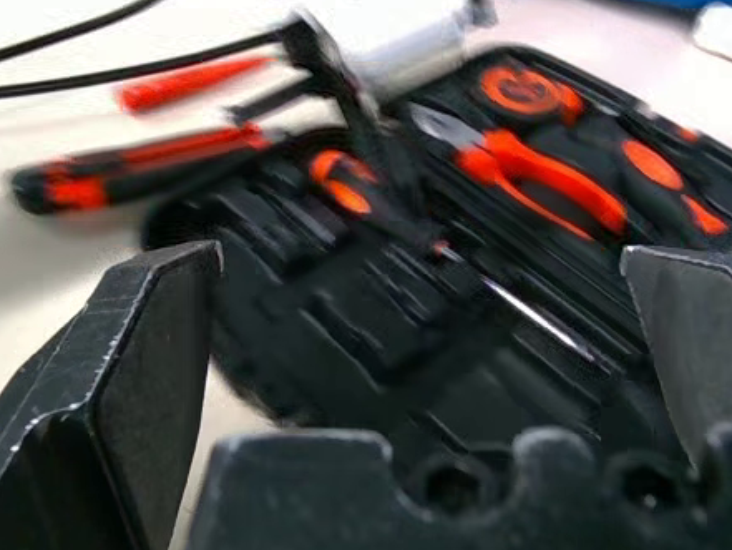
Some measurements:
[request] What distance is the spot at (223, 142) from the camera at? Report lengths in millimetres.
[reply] 286 mm
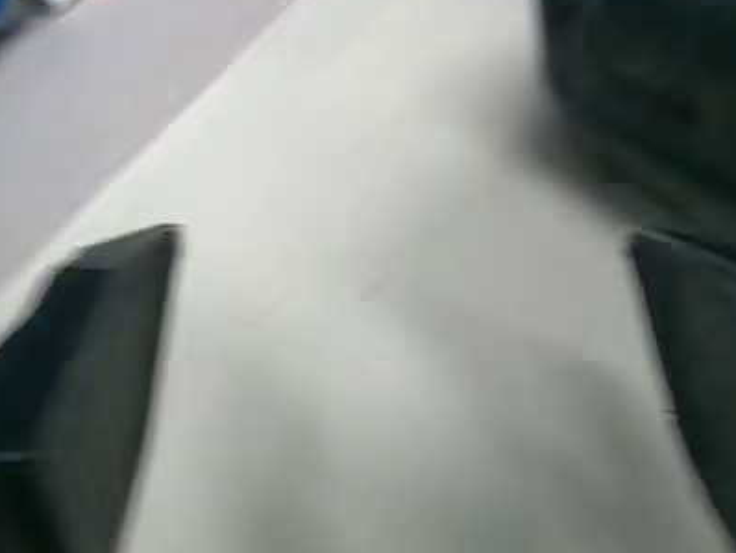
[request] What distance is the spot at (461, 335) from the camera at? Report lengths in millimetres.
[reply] 146 mm
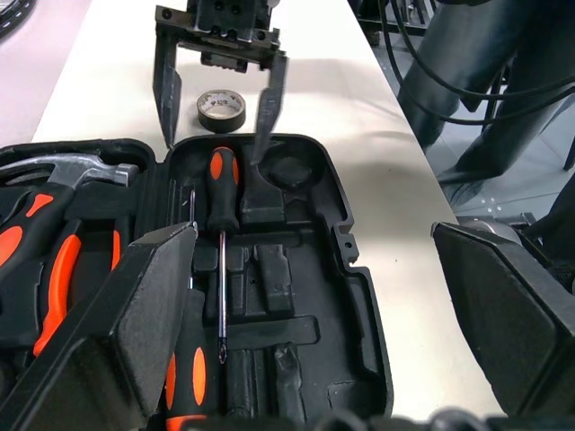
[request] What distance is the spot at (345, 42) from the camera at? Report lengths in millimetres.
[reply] 493 mm
